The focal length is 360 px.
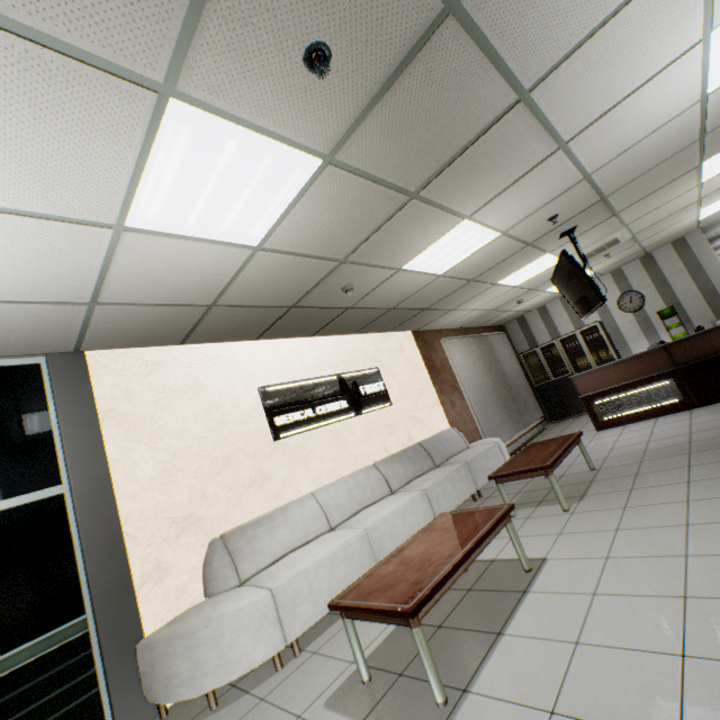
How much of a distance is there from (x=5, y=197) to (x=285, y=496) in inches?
148

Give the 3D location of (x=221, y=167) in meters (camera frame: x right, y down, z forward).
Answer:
(-0.83, -1.15, 2.14)

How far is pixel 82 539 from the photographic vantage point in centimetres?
309

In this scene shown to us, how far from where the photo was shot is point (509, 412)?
9.25 meters

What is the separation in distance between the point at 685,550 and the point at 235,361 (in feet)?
15.5

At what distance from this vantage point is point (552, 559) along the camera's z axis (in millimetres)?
3092

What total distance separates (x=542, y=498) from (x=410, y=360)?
3.57 m

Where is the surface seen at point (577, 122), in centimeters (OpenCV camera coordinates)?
(178, -195, 295)

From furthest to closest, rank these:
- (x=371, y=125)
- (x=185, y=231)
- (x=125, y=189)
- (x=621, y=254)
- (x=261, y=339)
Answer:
1. (x=621, y=254)
2. (x=261, y=339)
3. (x=185, y=231)
4. (x=371, y=125)
5. (x=125, y=189)

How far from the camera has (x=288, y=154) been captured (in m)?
2.23

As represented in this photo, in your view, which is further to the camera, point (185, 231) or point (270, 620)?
point (270, 620)

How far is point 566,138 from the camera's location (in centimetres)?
312

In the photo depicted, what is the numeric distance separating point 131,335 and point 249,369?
4.89 feet

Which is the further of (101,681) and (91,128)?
(101,681)

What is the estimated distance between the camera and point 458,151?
9.09 ft

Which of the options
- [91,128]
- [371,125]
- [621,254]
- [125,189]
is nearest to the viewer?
[91,128]

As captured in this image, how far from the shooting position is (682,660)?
5.72 feet

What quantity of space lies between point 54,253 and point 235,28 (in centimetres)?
179

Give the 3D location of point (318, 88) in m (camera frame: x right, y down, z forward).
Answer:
(-0.22, -1.43, 1.90)

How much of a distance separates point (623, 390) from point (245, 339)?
6.91m

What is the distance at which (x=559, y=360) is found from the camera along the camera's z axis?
34.7ft

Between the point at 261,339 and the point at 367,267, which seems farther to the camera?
the point at 261,339

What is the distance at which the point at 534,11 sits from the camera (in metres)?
1.92
